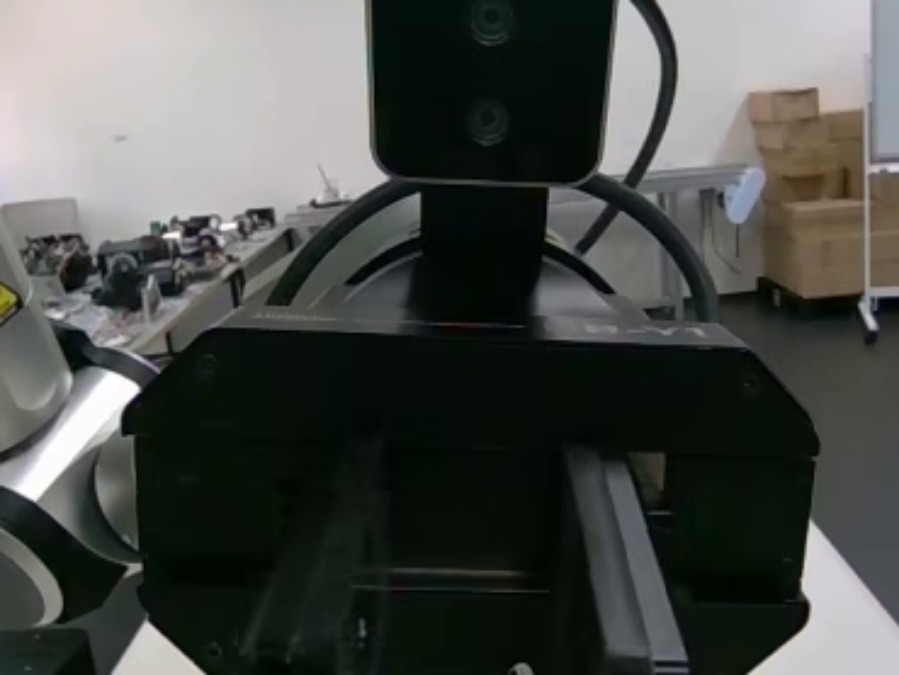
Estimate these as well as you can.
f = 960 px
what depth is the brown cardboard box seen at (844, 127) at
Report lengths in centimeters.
467.3 centimeters
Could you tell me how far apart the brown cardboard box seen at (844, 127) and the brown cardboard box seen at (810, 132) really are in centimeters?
16.0 centimeters
